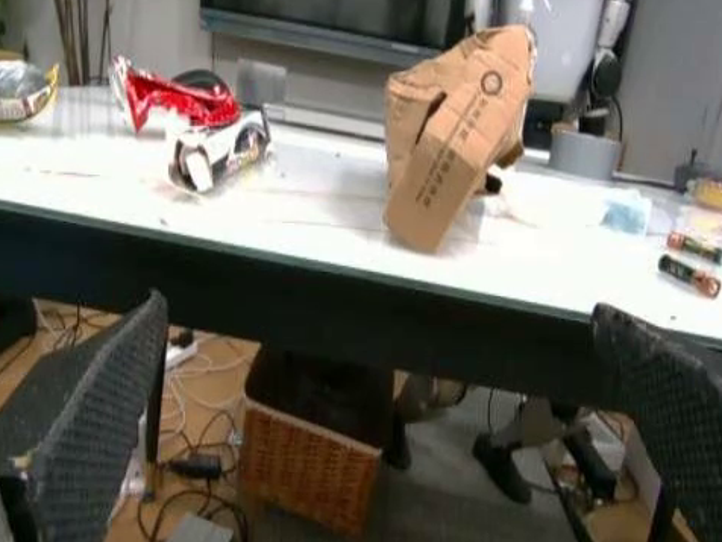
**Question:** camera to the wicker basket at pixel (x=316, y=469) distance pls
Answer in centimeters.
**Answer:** About 105.1 centimeters.

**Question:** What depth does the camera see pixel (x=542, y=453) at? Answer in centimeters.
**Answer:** About 153.9 centimeters.

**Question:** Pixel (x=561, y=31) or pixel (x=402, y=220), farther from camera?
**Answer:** Pixel (x=561, y=31).

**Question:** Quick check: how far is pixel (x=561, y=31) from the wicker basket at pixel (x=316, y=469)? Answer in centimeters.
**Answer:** About 85.9 centimeters.

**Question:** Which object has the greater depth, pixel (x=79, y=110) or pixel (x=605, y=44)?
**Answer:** Pixel (x=605, y=44).

